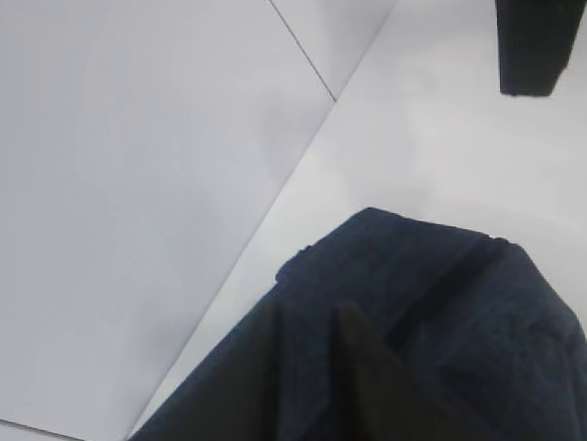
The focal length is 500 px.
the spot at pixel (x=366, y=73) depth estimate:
51.3 cm.
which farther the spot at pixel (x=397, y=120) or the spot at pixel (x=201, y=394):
The spot at pixel (x=397, y=120).
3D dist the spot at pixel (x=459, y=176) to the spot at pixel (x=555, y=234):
8.6 cm.
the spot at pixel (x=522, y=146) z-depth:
36.6 cm.
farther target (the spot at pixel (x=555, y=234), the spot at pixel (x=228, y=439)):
The spot at pixel (x=555, y=234).
